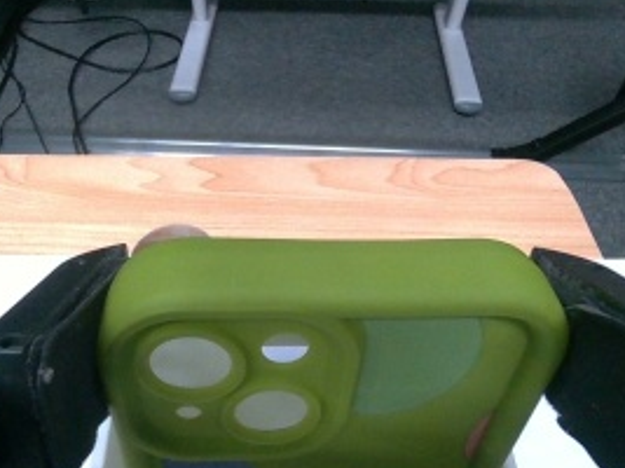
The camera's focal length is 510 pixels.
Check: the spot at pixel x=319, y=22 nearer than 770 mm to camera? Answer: No
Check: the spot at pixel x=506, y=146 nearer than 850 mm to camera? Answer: No
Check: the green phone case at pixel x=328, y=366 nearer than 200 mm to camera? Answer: Yes
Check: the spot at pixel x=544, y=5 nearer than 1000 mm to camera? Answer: No
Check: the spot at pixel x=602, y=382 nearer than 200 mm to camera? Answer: Yes
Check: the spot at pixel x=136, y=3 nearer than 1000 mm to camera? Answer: No
